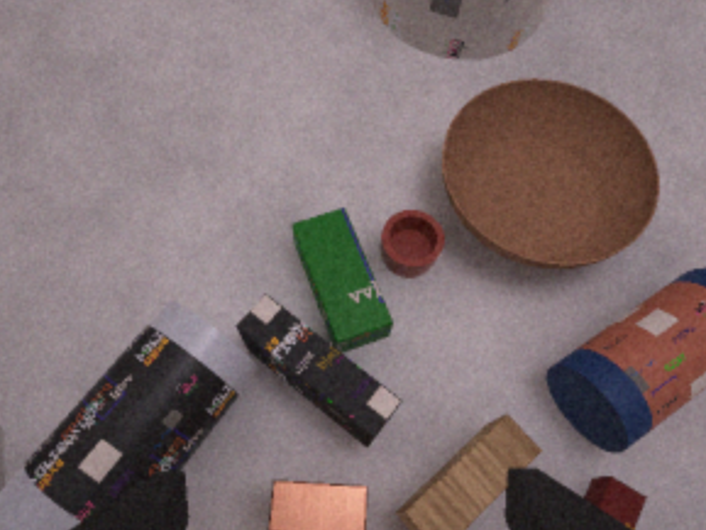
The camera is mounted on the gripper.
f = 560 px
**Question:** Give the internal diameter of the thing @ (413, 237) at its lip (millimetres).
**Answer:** 26

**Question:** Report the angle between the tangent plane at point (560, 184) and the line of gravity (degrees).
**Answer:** 90

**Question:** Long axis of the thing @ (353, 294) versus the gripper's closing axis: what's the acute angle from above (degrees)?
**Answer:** 70

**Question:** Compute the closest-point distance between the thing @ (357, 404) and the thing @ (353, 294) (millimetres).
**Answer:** 7

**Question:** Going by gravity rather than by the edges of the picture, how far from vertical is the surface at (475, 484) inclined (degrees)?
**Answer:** 90

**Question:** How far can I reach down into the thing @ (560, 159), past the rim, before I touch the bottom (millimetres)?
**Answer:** 31

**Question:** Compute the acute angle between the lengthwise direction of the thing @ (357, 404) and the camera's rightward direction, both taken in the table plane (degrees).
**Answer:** 38

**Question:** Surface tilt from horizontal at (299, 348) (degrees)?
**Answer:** 0

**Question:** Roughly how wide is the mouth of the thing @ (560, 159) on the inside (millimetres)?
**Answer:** 114

